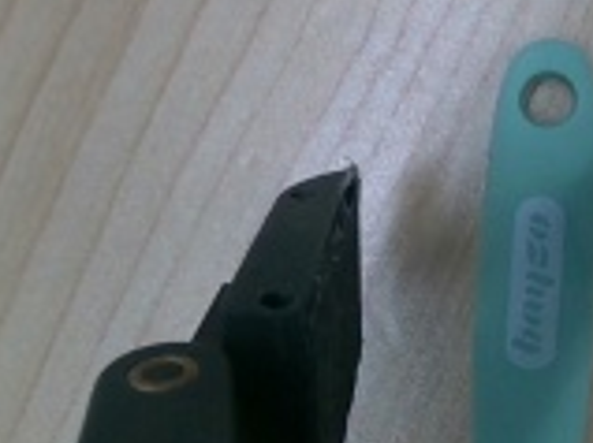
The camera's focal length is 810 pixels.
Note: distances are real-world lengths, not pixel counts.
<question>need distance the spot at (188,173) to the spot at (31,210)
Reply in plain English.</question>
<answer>Roughly 1.1 inches in a straight line.</answer>
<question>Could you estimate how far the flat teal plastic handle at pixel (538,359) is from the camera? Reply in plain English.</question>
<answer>The camera is 4.7 inches from the flat teal plastic handle at pixel (538,359).</answer>
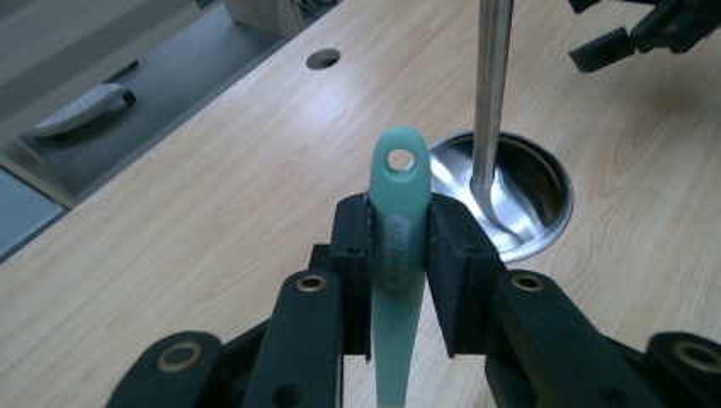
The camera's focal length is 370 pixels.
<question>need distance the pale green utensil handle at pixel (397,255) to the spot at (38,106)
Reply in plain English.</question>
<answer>Roughly 58.0 inches in a straight line.</answer>
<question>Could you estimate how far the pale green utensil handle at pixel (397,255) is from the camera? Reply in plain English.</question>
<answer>The camera is 4.2 inches from the pale green utensil handle at pixel (397,255).</answer>
